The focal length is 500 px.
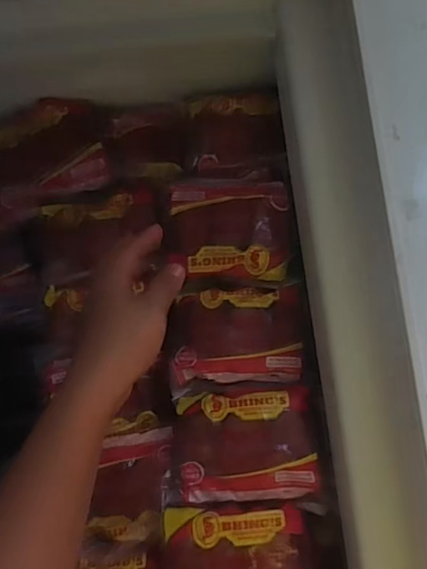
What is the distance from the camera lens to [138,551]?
427 mm

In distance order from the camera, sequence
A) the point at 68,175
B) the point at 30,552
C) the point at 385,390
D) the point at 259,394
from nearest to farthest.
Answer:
the point at 30,552 < the point at 385,390 < the point at 259,394 < the point at 68,175

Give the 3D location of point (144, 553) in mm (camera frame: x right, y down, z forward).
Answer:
(-62, 242, 428)

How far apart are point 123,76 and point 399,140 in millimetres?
375

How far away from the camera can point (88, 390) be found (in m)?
0.327

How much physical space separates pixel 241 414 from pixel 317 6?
1.209 feet

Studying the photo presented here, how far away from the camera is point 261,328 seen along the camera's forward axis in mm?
466

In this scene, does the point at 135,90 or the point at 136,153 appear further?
the point at 135,90

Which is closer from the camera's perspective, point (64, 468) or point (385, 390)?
point (64, 468)

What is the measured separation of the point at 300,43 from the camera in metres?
0.476

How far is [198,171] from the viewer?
53.7 cm

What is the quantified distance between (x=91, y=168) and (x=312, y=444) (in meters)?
0.344

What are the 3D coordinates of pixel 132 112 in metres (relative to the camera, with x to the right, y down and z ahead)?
(-0.086, -0.180, 0.558)

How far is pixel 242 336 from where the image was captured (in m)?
0.461

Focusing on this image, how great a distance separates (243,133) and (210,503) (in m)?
0.363

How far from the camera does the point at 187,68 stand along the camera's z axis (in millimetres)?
616

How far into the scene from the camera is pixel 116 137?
21.58 inches

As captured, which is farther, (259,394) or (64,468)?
(259,394)

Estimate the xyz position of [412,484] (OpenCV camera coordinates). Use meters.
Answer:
(0.159, 0.160, 0.384)

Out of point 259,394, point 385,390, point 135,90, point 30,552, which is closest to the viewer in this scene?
point 30,552

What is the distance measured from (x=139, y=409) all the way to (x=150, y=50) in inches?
16.18

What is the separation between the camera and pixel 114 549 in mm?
425

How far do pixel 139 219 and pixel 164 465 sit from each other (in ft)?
0.801
